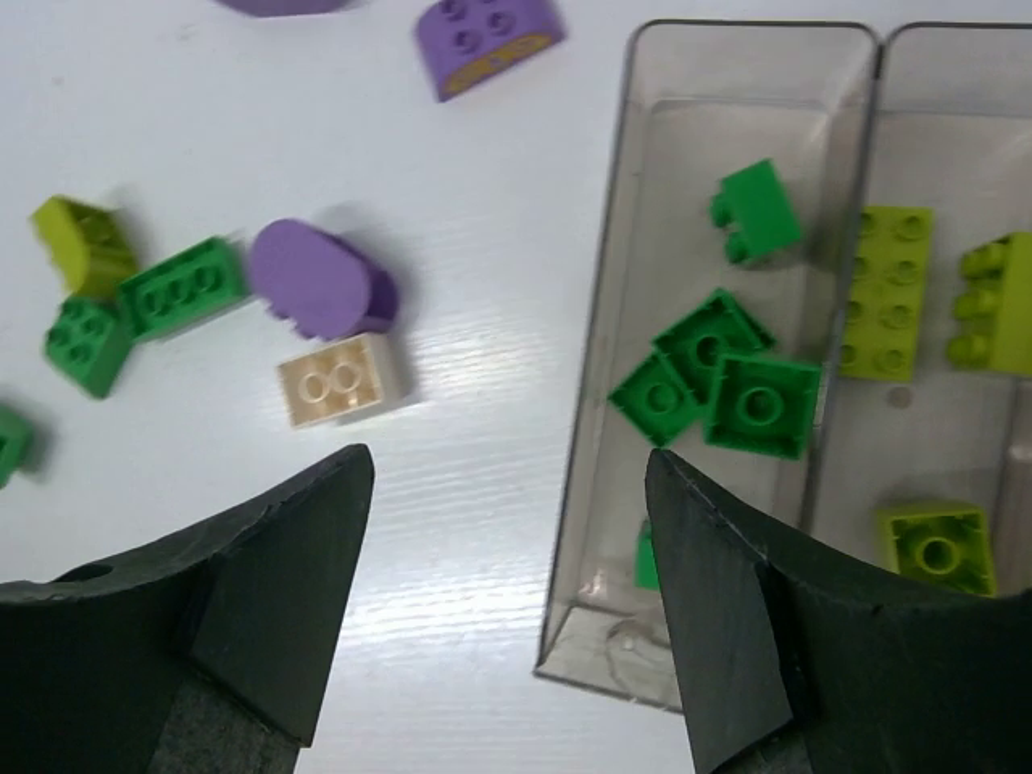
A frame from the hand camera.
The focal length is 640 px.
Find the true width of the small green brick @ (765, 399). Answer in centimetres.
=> About 3.1 cm
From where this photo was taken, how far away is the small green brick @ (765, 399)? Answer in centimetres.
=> About 21.0 cm
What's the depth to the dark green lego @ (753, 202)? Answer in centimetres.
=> About 22.7 cm
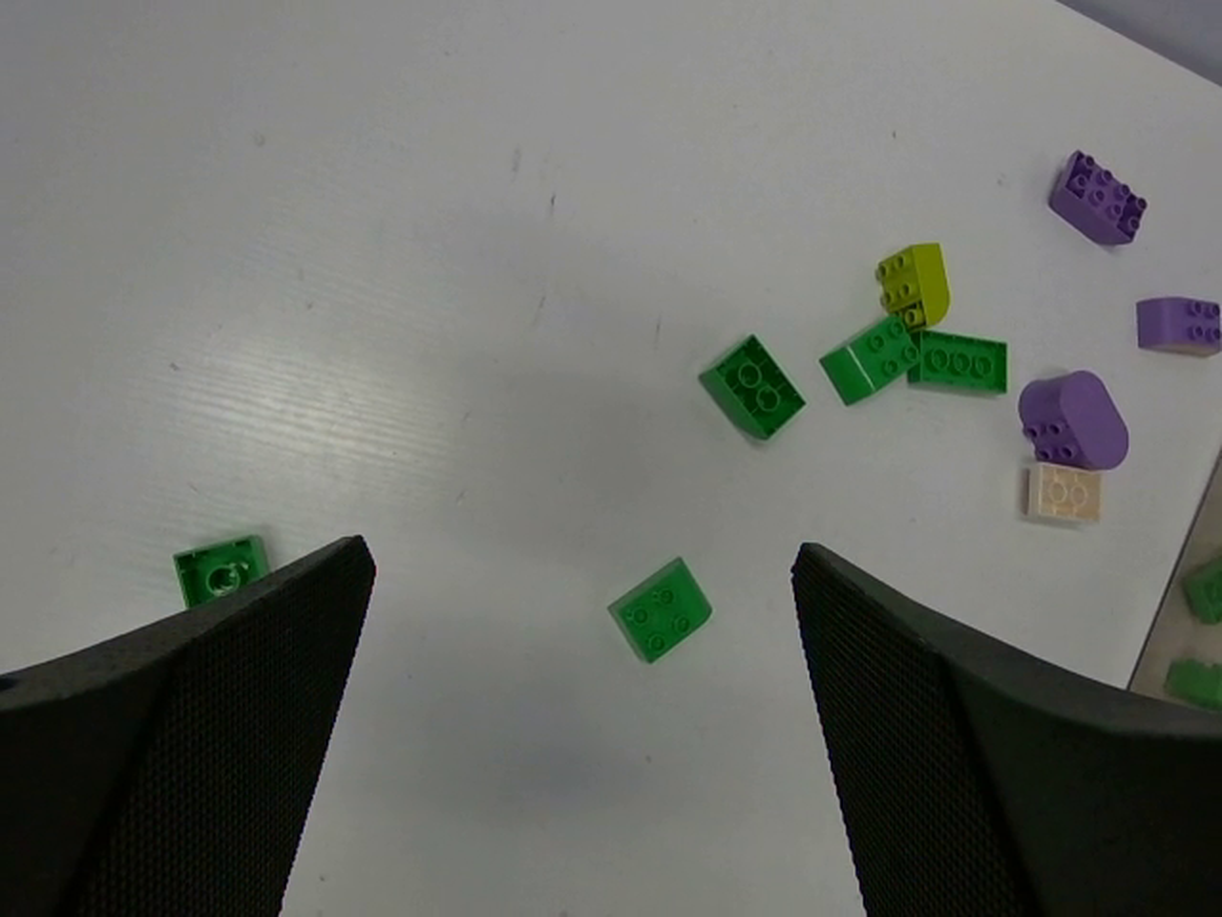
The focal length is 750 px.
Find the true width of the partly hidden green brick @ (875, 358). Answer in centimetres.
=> About 3.2 cm
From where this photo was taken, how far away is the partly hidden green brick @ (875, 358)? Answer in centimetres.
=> About 41.4 cm
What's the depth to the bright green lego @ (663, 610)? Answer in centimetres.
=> About 36.8 cm
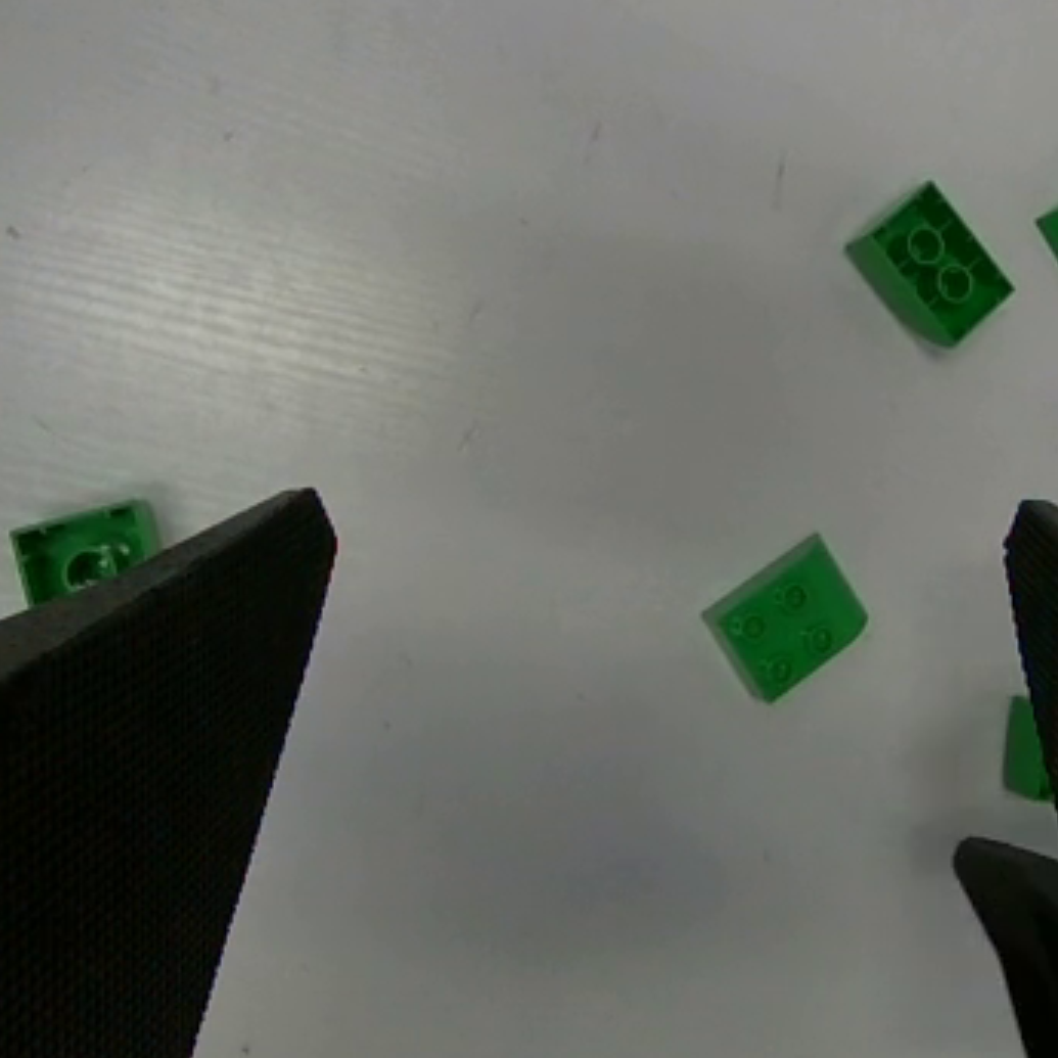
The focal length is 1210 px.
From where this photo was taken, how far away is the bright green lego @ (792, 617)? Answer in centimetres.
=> About 37.3 cm
